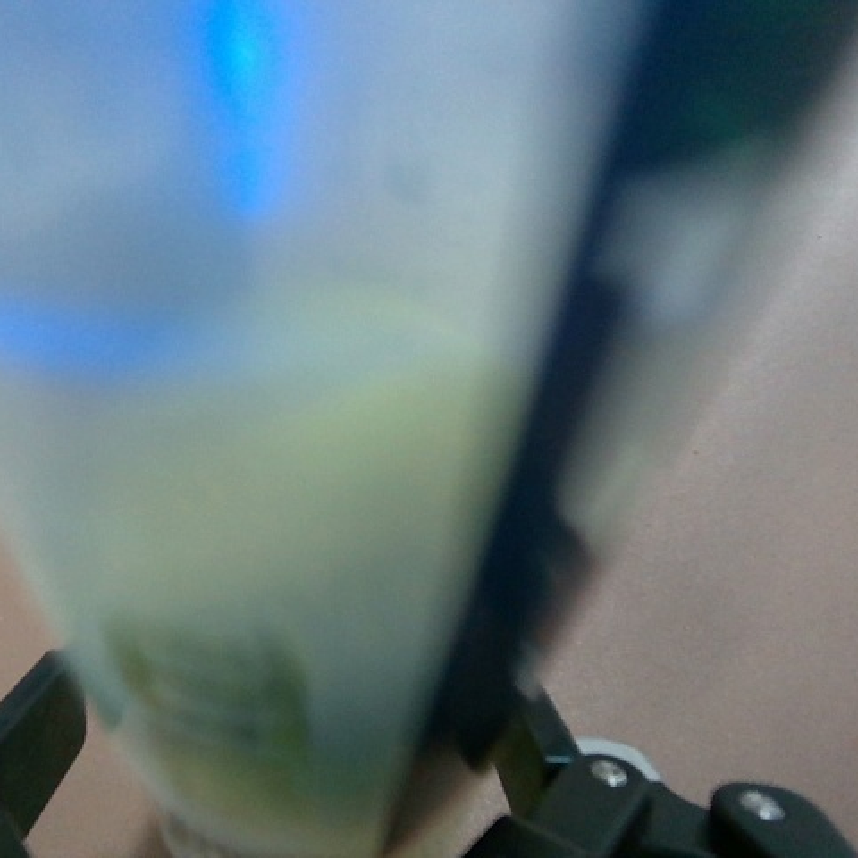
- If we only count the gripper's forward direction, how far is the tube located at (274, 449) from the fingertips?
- 0.101 meters
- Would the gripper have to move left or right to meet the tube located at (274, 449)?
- left
